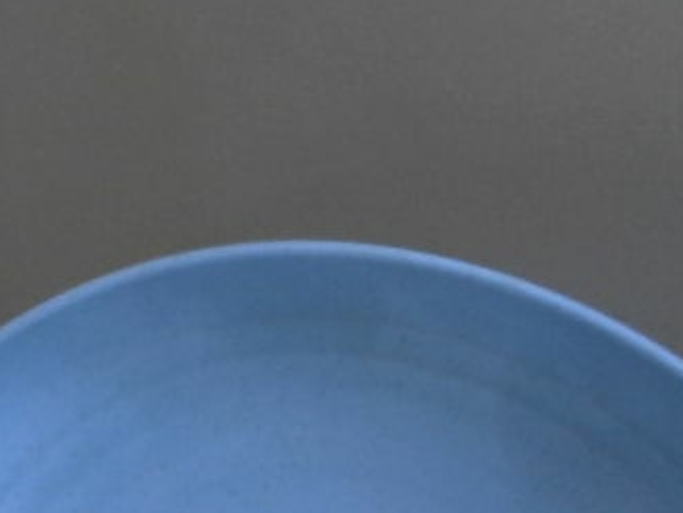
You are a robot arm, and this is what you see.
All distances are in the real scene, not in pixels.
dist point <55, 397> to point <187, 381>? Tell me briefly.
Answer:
I get 2.7 centimeters.
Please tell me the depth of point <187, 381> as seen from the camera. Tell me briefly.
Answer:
Approximately 19.5 centimeters.
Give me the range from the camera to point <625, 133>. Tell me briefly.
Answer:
It's about 19.4 centimeters away.
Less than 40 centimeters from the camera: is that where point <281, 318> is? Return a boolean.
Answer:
true
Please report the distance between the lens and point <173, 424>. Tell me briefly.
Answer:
It's about 19.8 centimeters away.
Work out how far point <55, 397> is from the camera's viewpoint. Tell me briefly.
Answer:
19.1 centimeters or so.
